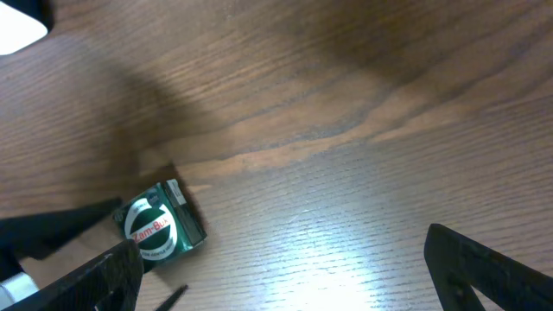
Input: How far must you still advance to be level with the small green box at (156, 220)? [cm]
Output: 12.3 centimetres
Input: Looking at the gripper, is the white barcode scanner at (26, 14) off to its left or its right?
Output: left
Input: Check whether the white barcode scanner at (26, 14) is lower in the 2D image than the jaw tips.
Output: no
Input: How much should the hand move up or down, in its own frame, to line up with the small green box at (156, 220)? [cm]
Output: down: 8.1 centimetres
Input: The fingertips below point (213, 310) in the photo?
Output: no
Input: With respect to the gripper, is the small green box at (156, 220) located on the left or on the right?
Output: left
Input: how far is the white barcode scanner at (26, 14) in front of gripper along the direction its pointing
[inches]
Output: 8.8 inches
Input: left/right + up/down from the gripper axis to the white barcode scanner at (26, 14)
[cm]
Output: left: 23.8 centimetres, up: 8.2 centimetres
